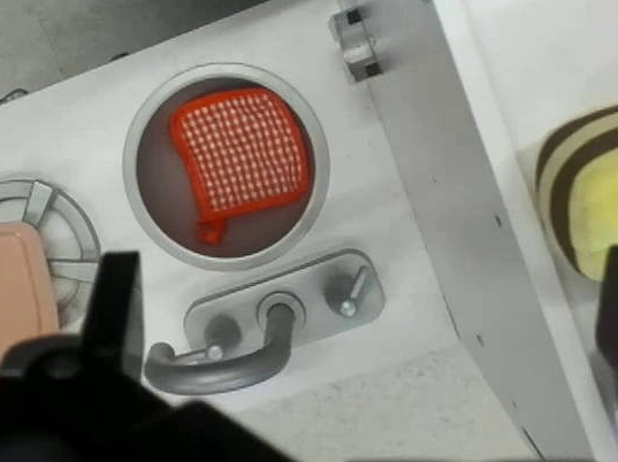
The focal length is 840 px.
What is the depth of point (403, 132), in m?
0.513
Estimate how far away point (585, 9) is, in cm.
27.0
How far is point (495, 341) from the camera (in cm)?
43.4
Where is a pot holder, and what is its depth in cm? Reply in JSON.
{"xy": [237, 130], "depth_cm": 68.8}
